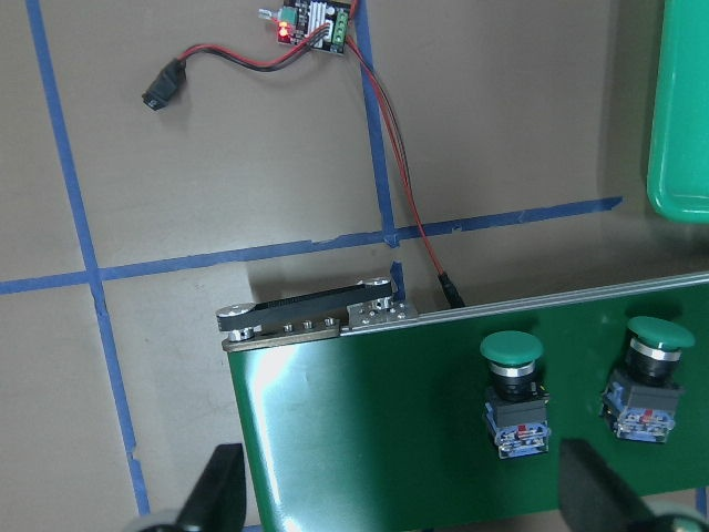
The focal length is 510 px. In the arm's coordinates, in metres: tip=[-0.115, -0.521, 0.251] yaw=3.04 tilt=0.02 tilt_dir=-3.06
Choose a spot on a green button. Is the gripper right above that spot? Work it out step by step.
Green button: pixel (507, 348)
Spot straight below the gripper: (373, 323)
Error right in the image ≈ 0.085 m
Error up in the image ≈ -0.013 m
Image right, in the arm's axes = (cos(yaw), sin(yaw)) = (cos(3.04), sin(3.04)) = (-0.995, 0.101)
Image up, in the arm's axes = (-sin(yaw), cos(yaw)) = (-0.101, -0.995)
Move = error right × image right + error up × image up = 0.085 × (-0.995, 0.101) + (-0.013) × (-0.101, -0.995) = (-0.083, 0.022) m
Target = tip + move = (-0.115, -0.521) + (-0.083, 0.022) = (-0.198, -0.499) m
Length of the move = √((-0.083)² + 0.022²) = 0.086 m
Lined up (within 0.02 m)? 0.086 ≥ 0.02, so no
